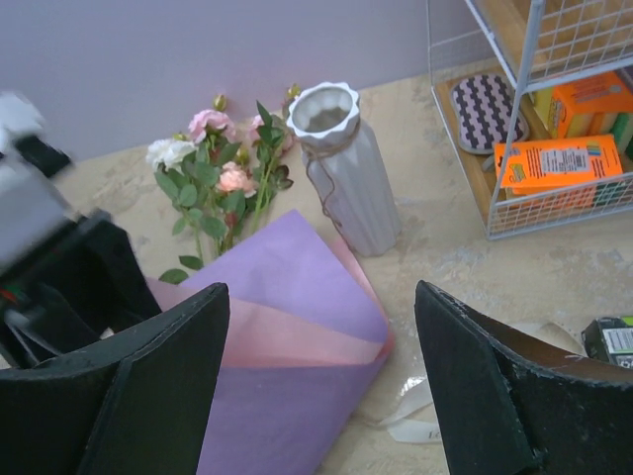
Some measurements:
<question>Which is the closer of the two, point column 128, row 446 or point column 102, row 64?</question>
<answer>Pretty sure it's point column 128, row 446.</answer>
<question>Given point column 561, row 31 and point column 201, row 214, return the one closer to the camera.</question>
<answer>Looks like point column 561, row 31.</answer>
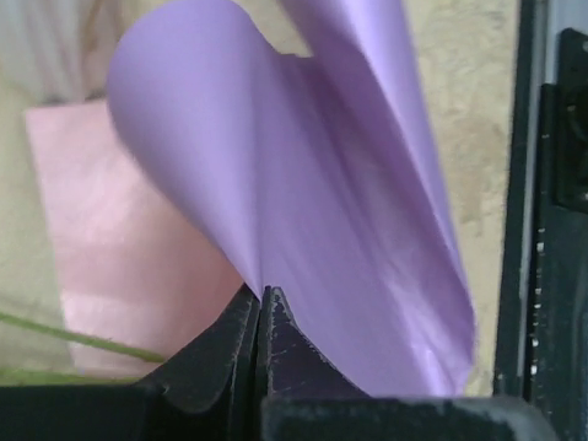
<question>Which is the closer of the two, point column 501, row 206 or point column 263, row 382?</question>
<answer>Pretty sure it's point column 263, row 382.</answer>
<question>Given point column 73, row 181 and point column 415, row 36, return the one closer to the camera.</question>
<answer>Looks like point column 73, row 181.</answer>
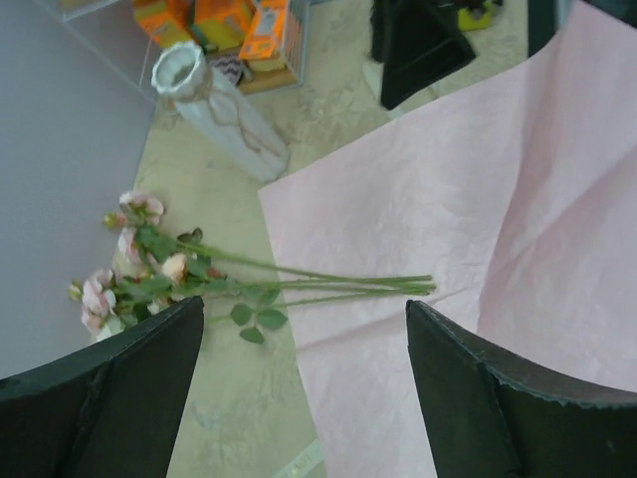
<question>Which is the closer of the two, point column 97, row 117 or point column 11, row 217?</question>
<answer>Pretty sure it's point column 11, row 217.</answer>
<question>Given point column 267, row 32 and point column 594, row 265, return the one closer to the camera.</question>
<answer>Looks like point column 594, row 265.</answer>
